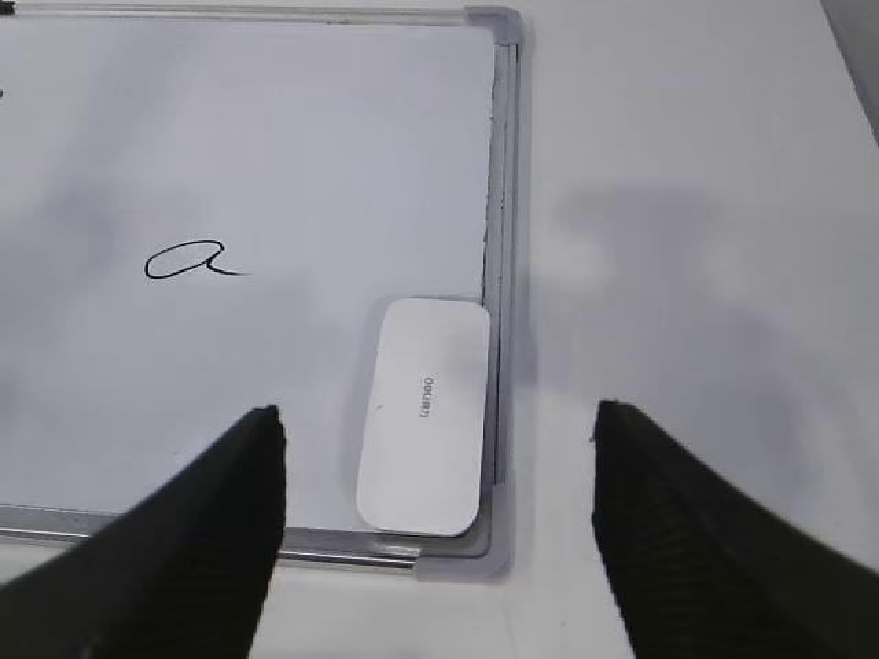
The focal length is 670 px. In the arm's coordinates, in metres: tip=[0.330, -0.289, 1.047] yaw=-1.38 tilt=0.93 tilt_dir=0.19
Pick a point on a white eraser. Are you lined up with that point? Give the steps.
White eraser: at (425, 416)
Spot straight below the gripper: (425, 595)
Error right in the image ≈ -0.001 m
Error up in the image ≈ 0.082 m
Image right, in the arm's axes = (cos(yaw), sin(yaw)) = (cos(-1.38), sin(-1.38)) = (0.190, -0.982)
Image up, in the arm's axes = (-sin(yaw), cos(yaw)) = (0.982, 0.190)
Move = error right · image right + error up · image up = -0.001 · (0.190, -0.982) + 0.082 · (0.982, 0.190) = (0.080, 0.017) m
Goal = tip + move = (0.330, -0.289) + (0.080, 0.017) = (0.410, -0.272) m
Distance to move = √(0.080² + 0.017²) = 0.082 m
Lined up (within 0.02 m)? 0.082 ≥ 0.02, so no
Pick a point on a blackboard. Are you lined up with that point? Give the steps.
Blackboard: at (274, 165)
Spot straight below the gripper: (425, 595)
Error right in the image ≈ -0.110 m
Error up in the image ≈ 0.293 m
Image right, in the arm's axes = (cos(yaw), sin(yaw)) = (cos(-1.38), sin(-1.38)) = (0.190, -0.982)
Image up, in the arm's axes = (-sin(yaw), cos(yaw)) = (0.982, 0.190)
Move = error right · image right + error up · image up = -0.110 · (0.190, -0.982) + 0.293 · (0.982, 0.190) = (0.267, 0.164) m
Goal = tip + move = (0.330, -0.289) + (0.267, 0.164) = (0.597, -0.125) m
Distance to move = √(0.267² + 0.164²) = 0.313 m
Lined up (within 0.02 m)? 0.313 ≥ 0.02, so no
